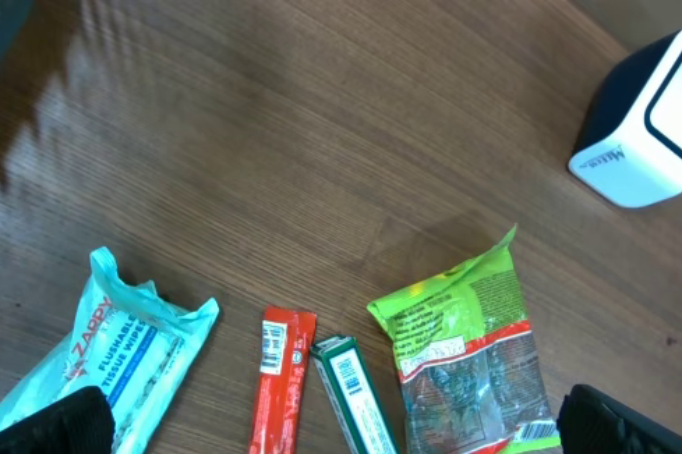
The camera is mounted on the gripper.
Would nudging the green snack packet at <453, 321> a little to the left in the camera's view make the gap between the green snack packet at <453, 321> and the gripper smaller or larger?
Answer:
smaller
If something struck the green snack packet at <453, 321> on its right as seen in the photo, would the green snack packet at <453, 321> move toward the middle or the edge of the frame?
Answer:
the middle
